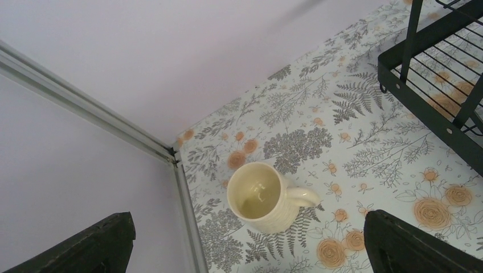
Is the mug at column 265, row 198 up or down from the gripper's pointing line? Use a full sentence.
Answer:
To aim directly at the mug at column 265, row 198, the end effector must shift, in its own frame, down.
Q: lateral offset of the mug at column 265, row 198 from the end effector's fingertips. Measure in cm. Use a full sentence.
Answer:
The sideways correction needed to align the end effector with the mug at column 265, row 198 is 3.5 cm right.
